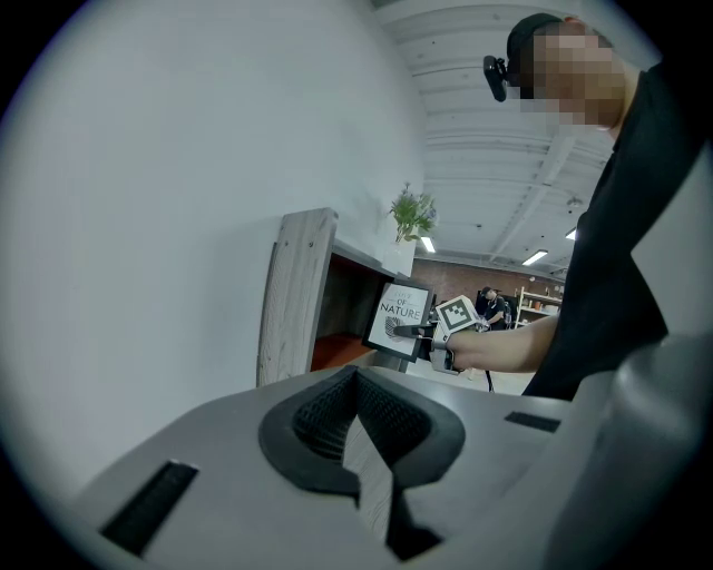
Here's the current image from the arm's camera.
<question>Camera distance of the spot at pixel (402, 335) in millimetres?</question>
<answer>~398 mm</answer>
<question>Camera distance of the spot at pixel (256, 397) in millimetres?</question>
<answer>~67 mm</answer>
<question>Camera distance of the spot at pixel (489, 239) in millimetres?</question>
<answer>~3090 mm</answer>
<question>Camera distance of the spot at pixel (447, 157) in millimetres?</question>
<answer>~1549 mm</answer>
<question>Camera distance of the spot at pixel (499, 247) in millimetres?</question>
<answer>~3215 mm</answer>
